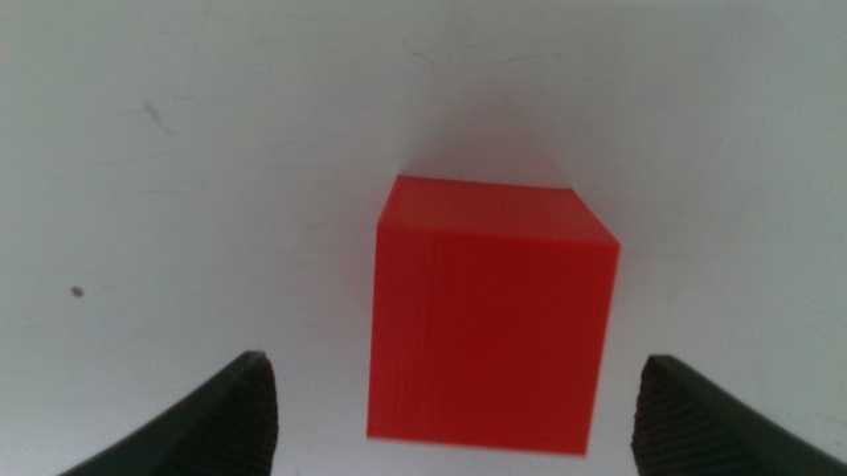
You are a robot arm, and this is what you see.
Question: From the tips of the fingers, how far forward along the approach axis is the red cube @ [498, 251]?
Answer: around 0.9 centimeters

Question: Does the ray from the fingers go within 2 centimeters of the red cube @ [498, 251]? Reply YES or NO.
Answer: NO

